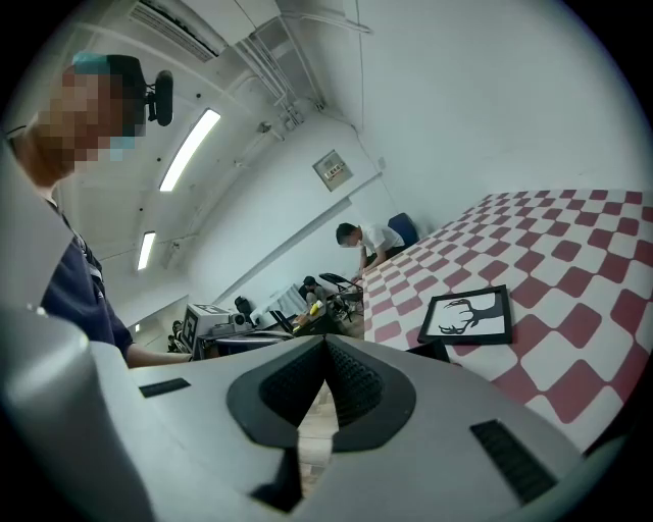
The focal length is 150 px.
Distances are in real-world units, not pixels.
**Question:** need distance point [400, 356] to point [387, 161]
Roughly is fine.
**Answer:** 2.4 meters

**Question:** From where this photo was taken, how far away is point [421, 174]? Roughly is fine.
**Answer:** 1.3 meters

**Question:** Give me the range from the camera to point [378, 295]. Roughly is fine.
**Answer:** 0.6 meters

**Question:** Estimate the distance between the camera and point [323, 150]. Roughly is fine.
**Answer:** 2.2 meters

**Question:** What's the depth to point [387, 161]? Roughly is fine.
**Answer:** 1.9 meters

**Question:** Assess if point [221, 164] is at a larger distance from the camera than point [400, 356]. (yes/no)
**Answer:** Yes

